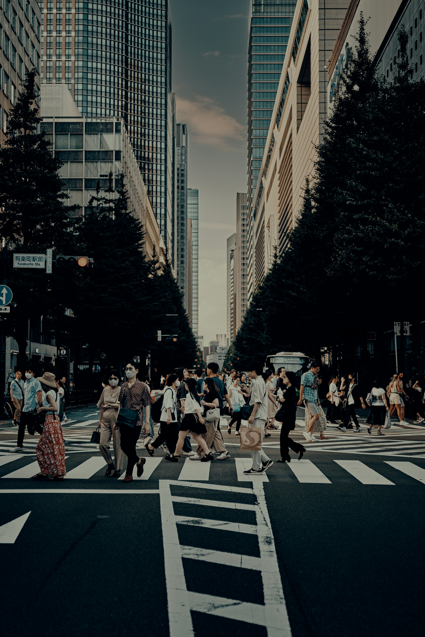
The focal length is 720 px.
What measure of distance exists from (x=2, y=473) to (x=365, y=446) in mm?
8865

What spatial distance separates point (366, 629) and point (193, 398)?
370 inches

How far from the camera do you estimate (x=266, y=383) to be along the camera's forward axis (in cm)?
2107

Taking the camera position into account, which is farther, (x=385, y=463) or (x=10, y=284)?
(x=10, y=284)

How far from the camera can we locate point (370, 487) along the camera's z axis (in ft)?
34.3

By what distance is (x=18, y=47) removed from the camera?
187 ft

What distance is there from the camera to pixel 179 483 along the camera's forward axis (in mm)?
10921

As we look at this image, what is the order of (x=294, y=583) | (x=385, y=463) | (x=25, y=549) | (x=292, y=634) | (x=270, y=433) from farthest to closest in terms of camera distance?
1. (x=270, y=433)
2. (x=385, y=463)
3. (x=25, y=549)
4. (x=294, y=583)
5. (x=292, y=634)

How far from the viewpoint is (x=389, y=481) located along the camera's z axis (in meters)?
11.1

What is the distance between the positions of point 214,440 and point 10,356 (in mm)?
39802

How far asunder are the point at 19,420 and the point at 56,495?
31.0ft

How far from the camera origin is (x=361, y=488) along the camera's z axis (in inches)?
409

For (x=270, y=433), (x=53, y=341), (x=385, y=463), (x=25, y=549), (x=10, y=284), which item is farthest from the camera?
(x=53, y=341)

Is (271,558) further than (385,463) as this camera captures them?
No

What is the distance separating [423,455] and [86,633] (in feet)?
38.7

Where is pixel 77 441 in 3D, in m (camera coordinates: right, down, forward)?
(-3.44, 3.12, 18.38)

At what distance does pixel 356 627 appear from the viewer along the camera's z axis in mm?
4501

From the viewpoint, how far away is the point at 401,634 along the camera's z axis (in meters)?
4.38

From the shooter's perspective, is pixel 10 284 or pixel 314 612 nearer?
pixel 314 612

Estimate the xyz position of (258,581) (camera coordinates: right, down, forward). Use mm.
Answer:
(353, 2008, 5542)

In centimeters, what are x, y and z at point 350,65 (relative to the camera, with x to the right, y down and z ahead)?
(936, -1725, 4904)

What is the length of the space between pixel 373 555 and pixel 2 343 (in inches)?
856

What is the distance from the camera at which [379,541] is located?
696 cm
